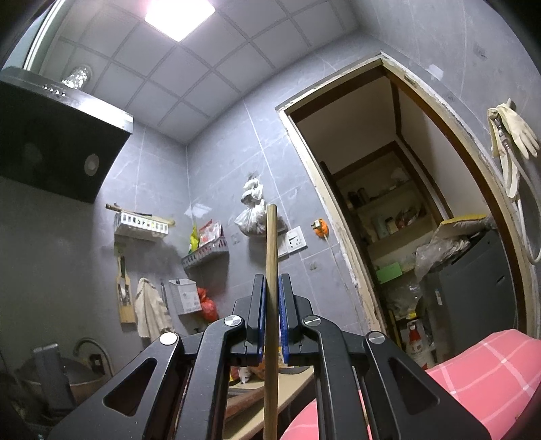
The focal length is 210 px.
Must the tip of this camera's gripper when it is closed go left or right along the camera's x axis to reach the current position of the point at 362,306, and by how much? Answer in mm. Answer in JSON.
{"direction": "right", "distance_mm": 331}

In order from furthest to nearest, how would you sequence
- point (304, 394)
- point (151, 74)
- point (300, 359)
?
point (151, 74) > point (304, 394) > point (300, 359)

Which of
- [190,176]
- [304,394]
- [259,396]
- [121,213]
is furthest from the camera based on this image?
[190,176]

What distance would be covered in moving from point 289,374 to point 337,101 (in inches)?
66.49

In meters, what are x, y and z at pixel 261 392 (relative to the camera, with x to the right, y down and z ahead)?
(-0.018, 0.435, 0.416)

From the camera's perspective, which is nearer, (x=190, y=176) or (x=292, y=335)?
(x=292, y=335)

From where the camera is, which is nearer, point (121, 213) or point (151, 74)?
point (121, 213)

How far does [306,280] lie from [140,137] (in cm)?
130.5

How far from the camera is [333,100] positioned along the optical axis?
1010 mm

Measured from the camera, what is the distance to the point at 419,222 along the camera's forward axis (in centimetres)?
160.2

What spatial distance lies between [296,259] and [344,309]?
271 mm

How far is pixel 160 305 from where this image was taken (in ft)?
2.493

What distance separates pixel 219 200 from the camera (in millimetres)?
1119

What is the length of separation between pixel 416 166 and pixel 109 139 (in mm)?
2240

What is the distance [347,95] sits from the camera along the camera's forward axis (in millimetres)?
1261

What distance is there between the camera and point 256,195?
0.880 meters

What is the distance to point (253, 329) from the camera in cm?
7.6

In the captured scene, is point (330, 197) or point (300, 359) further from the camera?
point (330, 197)

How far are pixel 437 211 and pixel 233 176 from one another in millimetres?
1768

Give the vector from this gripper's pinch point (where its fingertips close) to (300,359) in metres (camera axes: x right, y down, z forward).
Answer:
(0.011, 0.014, -0.062)

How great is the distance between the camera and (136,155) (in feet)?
3.331

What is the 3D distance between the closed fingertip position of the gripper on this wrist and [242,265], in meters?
0.838

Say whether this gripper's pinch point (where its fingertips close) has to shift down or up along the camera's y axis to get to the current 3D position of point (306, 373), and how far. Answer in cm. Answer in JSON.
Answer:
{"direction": "down", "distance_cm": 47.3}

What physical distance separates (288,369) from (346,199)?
177.8cm

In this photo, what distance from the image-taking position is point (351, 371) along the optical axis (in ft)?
0.163

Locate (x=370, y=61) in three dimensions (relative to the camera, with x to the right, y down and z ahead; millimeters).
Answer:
(564, -914, 777)

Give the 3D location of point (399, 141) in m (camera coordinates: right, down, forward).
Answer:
(1.338, -0.862, 1.690)
